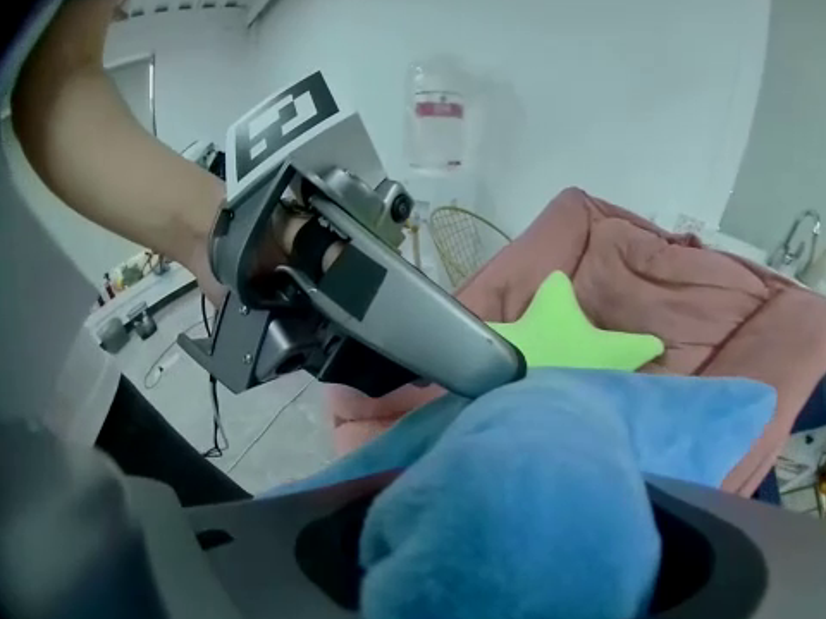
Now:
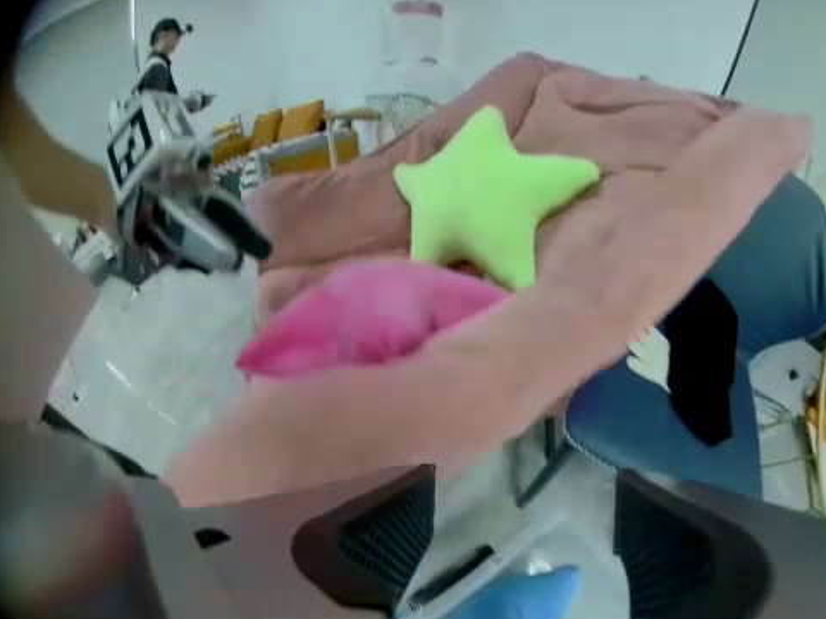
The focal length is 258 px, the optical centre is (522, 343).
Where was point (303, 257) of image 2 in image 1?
[384, 412]
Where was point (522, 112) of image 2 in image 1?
[576, 261]
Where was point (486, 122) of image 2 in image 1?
[558, 291]
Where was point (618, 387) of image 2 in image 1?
hidden
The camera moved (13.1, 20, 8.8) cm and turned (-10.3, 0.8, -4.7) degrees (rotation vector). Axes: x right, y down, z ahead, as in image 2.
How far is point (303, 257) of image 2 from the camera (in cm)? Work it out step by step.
In image 1: (384, 412)
Lens distortion: too large to triangulate
Depth by eye ≈ 41.2 cm
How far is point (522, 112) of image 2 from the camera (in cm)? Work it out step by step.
In image 1: (576, 261)
Lens distortion: too large to triangulate
Depth by eye ≈ 44.0 cm
